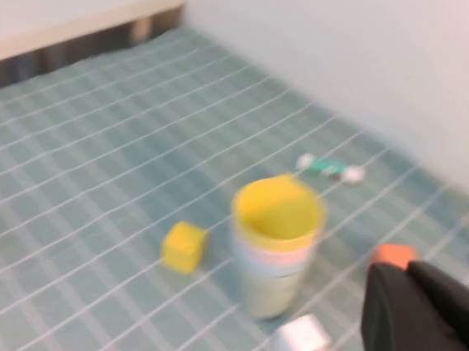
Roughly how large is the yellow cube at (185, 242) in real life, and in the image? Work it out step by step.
Real size ≈ 5.3 cm
Opposite edges: (173, 267), (194, 225)
Size in the image = sqrt((194 - 173)^2 + (267 - 225)^2) = 47 px
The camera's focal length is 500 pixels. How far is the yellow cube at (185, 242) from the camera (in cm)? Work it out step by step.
Depth = focal length * real size / size in the image = 500 * 5.3 / 47 = 56.4 cm
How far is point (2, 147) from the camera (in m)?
0.690
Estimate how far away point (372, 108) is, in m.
0.721
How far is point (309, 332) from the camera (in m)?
0.482
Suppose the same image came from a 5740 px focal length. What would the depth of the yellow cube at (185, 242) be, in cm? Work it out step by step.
Depth = focal length * real size / size in the image = 5740 * 5.3 / 47 = 647.3 cm
